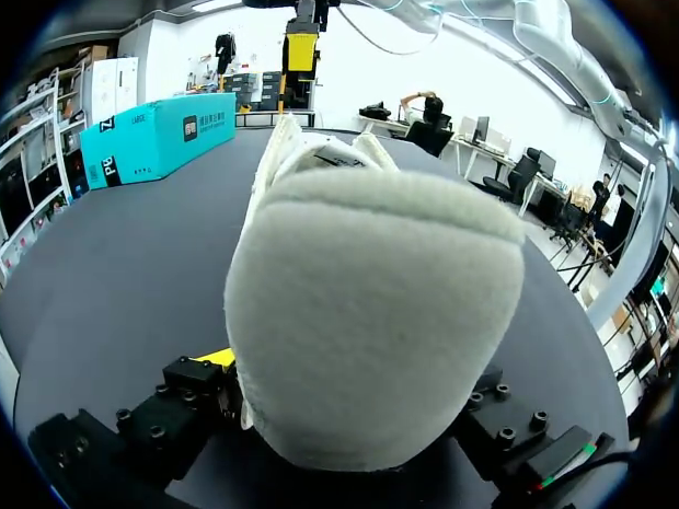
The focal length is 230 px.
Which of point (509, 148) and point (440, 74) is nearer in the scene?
point (440, 74)

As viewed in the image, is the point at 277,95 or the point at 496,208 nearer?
the point at 496,208

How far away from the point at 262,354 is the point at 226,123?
712 millimetres

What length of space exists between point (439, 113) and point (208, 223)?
223.6 cm

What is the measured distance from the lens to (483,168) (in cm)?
287.6

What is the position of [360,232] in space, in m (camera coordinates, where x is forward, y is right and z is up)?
(0.040, 0.004, 0.004)

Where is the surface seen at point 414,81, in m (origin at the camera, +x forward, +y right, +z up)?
(2.293, 0.995, 2.275)

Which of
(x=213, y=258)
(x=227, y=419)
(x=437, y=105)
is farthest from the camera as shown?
(x=437, y=105)

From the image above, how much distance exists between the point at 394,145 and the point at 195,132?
2.075ft

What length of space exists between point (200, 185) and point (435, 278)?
0.372 m

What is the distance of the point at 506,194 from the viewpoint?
7.306 ft

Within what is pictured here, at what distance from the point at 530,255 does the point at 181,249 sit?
461mm

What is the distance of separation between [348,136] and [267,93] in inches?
86.37

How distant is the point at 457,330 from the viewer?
0.039m

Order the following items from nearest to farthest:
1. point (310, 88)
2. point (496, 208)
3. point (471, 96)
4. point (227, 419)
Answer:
point (496, 208)
point (227, 419)
point (310, 88)
point (471, 96)

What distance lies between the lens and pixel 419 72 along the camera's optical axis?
2206 mm

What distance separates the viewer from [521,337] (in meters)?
0.149

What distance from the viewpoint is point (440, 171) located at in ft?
1.791

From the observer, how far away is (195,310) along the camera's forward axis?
138mm

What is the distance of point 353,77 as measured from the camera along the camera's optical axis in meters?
2.283

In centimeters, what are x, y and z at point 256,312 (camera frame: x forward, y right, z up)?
(4.3, -1.7, -1.2)

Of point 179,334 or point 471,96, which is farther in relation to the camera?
point 471,96

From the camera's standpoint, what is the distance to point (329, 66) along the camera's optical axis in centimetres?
218.4
